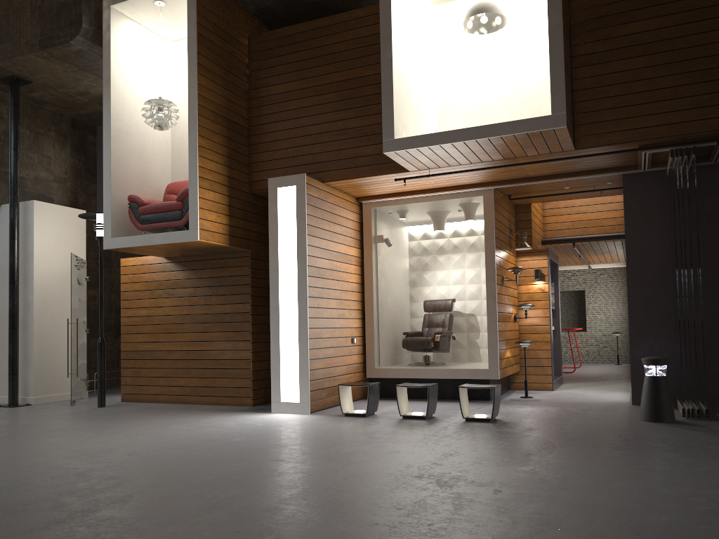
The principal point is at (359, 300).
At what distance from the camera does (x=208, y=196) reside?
8.05 metres

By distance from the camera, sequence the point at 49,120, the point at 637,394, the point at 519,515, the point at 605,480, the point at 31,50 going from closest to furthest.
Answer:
the point at 519,515
the point at 605,480
the point at 637,394
the point at 31,50
the point at 49,120

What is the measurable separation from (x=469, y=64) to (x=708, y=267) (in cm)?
408

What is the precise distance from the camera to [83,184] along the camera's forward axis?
11618 mm

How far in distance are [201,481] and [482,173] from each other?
216 inches

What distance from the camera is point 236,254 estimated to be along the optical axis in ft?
29.5

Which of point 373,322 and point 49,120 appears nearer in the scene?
point 373,322

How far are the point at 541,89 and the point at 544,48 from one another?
0.53 metres

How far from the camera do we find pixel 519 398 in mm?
9028

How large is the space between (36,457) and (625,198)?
743cm

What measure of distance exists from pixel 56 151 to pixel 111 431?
6536mm

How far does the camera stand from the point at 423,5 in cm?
826

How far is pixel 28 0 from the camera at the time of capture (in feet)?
29.2

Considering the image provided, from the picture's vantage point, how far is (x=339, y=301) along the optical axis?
8.79 meters

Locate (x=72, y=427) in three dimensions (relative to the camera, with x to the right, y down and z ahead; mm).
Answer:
(-3324, 1466, 7206)

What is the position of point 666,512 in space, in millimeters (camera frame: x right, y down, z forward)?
(1709, 1180, 3459)

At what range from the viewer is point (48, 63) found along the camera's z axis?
9164 mm

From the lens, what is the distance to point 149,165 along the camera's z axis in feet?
30.1

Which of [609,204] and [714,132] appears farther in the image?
[609,204]

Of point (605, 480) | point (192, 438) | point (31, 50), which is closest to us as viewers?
point (605, 480)

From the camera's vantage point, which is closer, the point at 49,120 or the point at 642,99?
the point at 642,99

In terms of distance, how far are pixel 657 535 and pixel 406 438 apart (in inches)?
121

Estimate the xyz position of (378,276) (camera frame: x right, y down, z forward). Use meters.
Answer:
(0.30, -0.38, 9.70)
